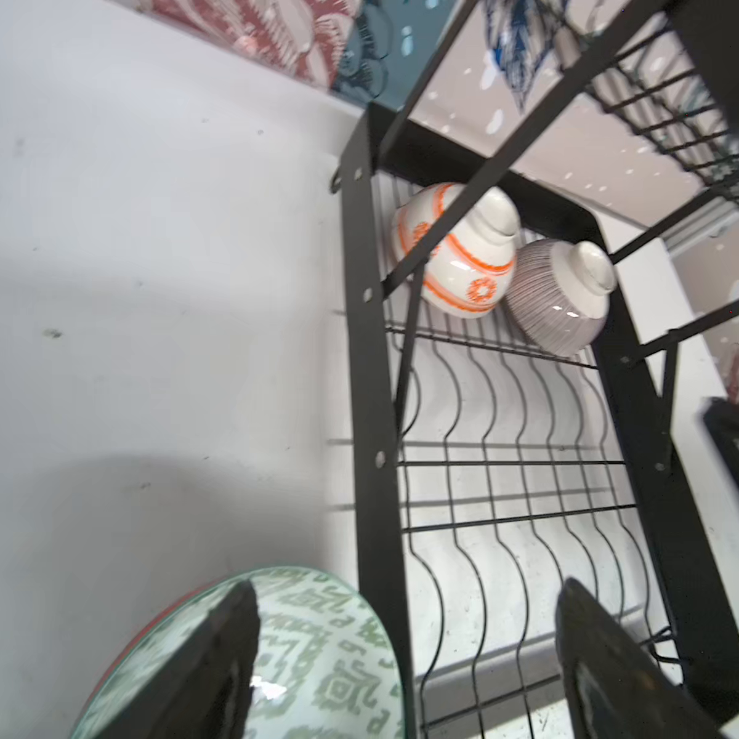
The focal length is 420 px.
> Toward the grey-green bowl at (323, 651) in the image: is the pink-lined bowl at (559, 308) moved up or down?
down
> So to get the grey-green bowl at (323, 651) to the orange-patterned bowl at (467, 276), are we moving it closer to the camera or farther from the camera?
farther
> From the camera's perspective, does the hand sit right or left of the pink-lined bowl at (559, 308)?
left
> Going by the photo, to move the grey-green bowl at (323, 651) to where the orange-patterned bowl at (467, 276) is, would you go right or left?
right
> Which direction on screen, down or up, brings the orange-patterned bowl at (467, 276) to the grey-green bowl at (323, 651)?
down
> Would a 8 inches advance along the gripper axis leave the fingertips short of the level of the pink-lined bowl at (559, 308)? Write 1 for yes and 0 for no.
1
